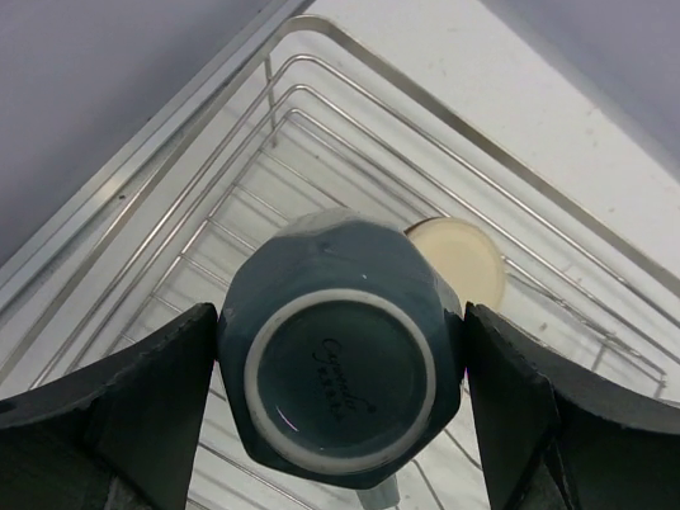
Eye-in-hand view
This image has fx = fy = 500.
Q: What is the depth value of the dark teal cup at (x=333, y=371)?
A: 120 mm
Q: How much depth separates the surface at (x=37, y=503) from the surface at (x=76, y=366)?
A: 248 mm
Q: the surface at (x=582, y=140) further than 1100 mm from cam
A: no
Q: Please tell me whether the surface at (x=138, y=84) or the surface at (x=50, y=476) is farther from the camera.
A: the surface at (x=138, y=84)
